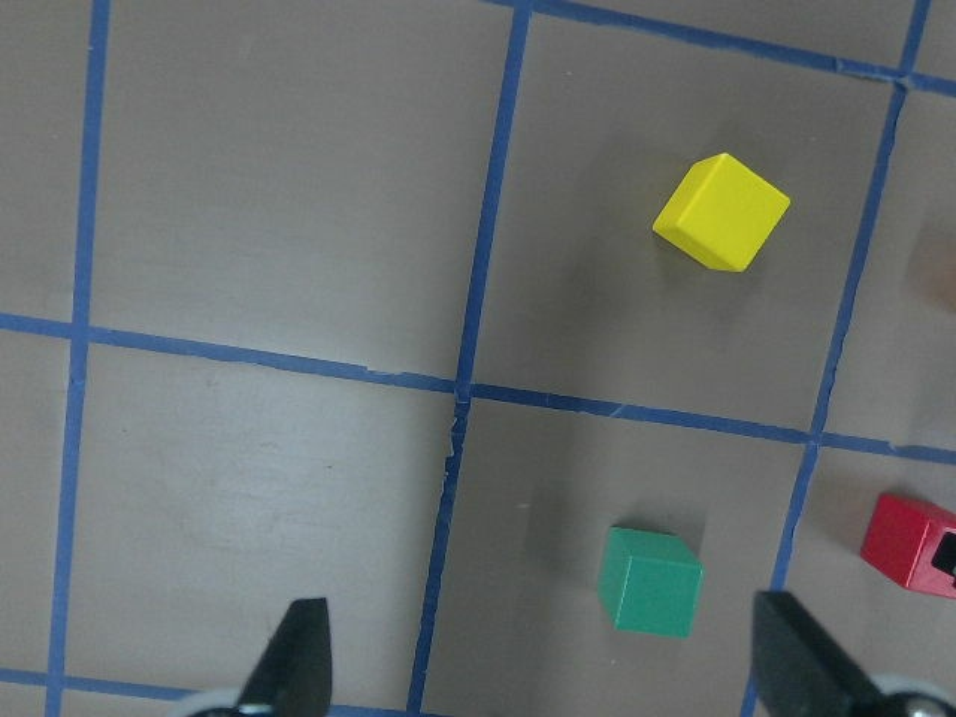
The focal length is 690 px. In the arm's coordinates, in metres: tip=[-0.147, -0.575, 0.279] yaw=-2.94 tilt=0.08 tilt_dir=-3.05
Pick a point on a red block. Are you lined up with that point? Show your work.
Red block: pixel (911, 537)
Where the gripper would land: (469, 395)
Error right in the image ≈ 0.281 m
Error up in the image ≈ -0.095 m
Image right, in the arm's axes = (cos(yaw), sin(yaw)) = (cos(-2.94), sin(-2.94)) = (-0.980, -0.200)
Image up, in the arm's axes = (-sin(yaw), cos(yaw)) = (0.200, -0.980)
Move = error right * image right + error up * image up = 0.281 * (-0.980, -0.200) + (-0.095) * (0.200, -0.980) = (-0.294, 0.037) m
Target = tip + move = (-0.147, -0.575) + (-0.294, 0.037) = (-0.441, -0.538) m
Length of the move = sqrt((-0.294)^2 + 0.037^2) = 0.296 m
Lined up (within 0.02 m)? 0.296 >= 0.02, so no
